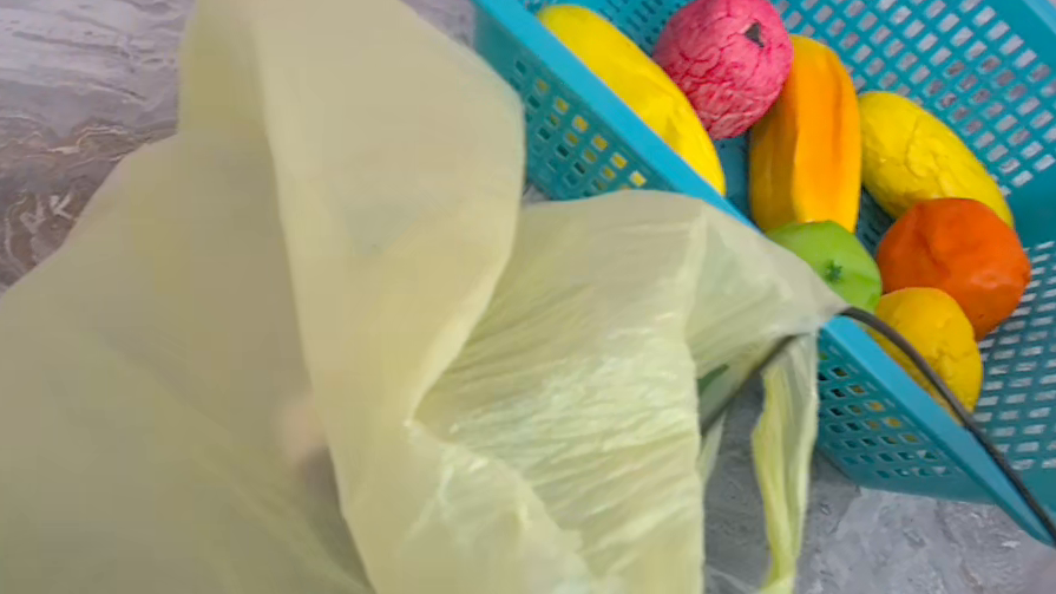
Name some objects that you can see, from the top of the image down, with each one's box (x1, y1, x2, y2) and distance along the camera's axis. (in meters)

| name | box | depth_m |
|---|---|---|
| yellow toy fruit | [538, 4, 726, 191] | 0.370 |
| yellow toy fruit | [747, 35, 861, 233] | 0.404 |
| yellow toy fruit | [859, 91, 1012, 224] | 0.446 |
| orange toy fruit | [877, 198, 1031, 337] | 0.403 |
| green toy fruit | [767, 221, 881, 309] | 0.365 |
| yellow toy fruit | [873, 288, 983, 411] | 0.376 |

